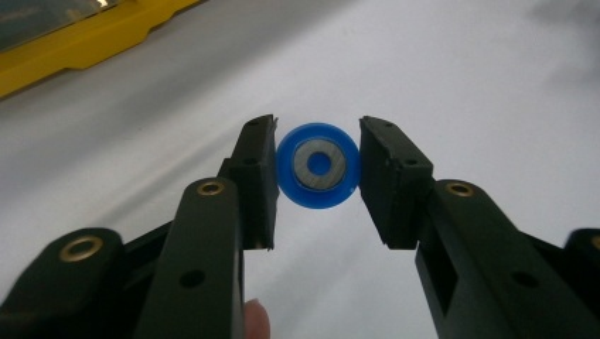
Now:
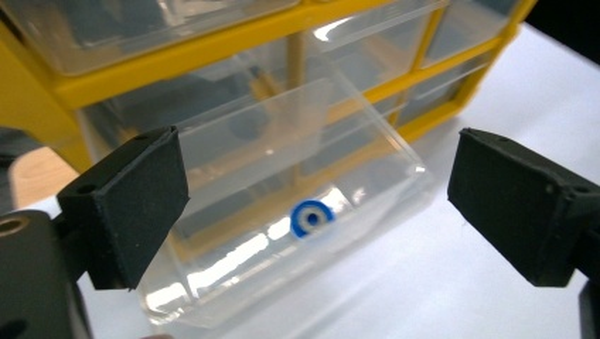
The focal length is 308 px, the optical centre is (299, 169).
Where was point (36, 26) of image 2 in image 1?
out of view
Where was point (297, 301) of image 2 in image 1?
[150, 145]
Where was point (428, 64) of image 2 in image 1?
out of view
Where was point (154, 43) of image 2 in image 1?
out of view
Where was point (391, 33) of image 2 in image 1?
out of view
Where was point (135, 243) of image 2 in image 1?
on the gripper
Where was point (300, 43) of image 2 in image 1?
out of view
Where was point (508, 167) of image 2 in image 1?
on the gripper
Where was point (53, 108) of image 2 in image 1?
out of view
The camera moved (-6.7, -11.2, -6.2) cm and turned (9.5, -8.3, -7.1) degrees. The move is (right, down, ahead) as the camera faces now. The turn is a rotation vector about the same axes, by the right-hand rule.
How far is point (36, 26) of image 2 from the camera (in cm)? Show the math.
In image 1: out of view, so can't triangulate
Depth ~ 10.8 cm
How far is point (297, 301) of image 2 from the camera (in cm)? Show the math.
In image 1: (150, 145)
Lens distortion: small
Without the rotation = (150, 145) rotated by (-9.5, 8.3, 7.1) degrees = (203, 182)
Shift in y = 182 - 301 = -119 px
Pixels from centre = 182 - 169 = 13 px
Depth = (focal length * move down - pixels from centre * move ahead) / shift = (308 * (-11.2) - 13 * (-6.2)) / (-119) = (-3449.6 - (-80.6)) / (-119) = -3369 / (-119) = 28.3 cm
